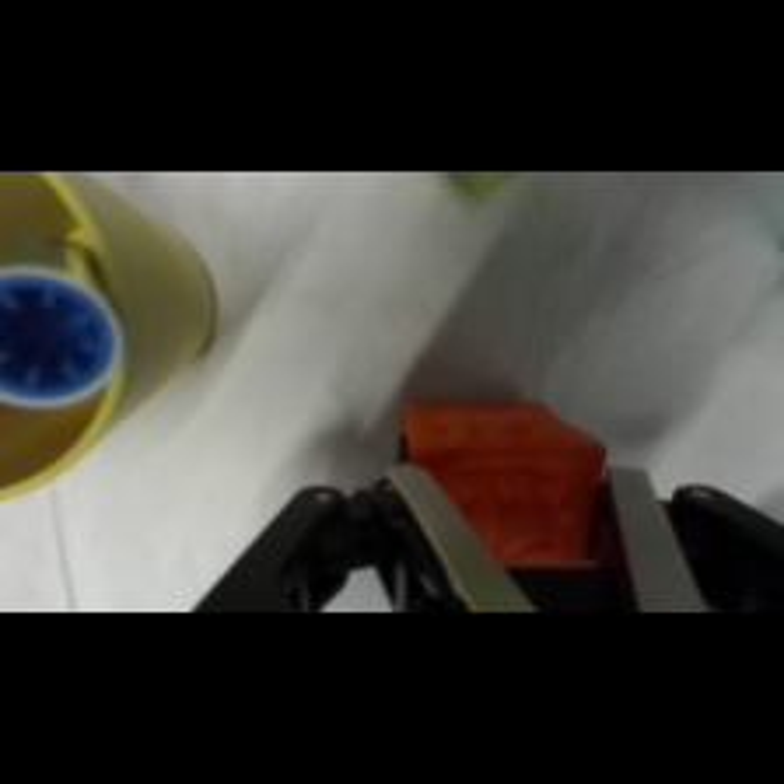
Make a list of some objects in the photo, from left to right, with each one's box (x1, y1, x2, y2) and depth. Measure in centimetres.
yellow cup: [0, 172, 217, 500], 9.9 cm
blue and white cap: [0, 266, 122, 410], 6.1 cm

